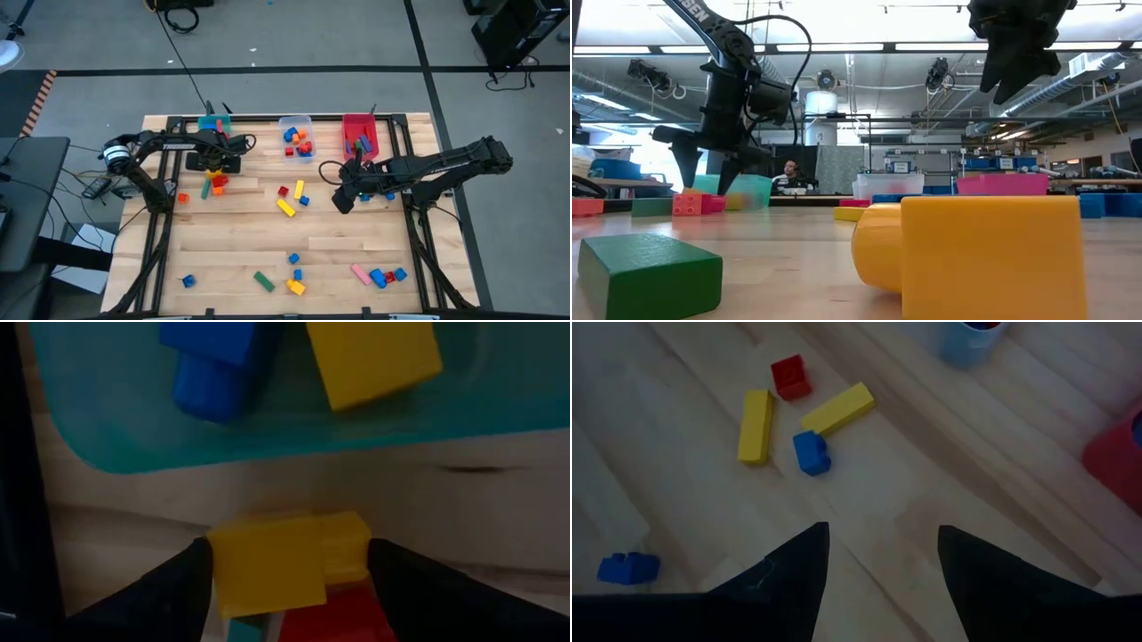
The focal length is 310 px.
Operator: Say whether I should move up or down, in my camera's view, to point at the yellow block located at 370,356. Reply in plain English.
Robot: I'd say up.
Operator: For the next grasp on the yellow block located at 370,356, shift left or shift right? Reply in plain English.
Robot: Right, judging by the image.
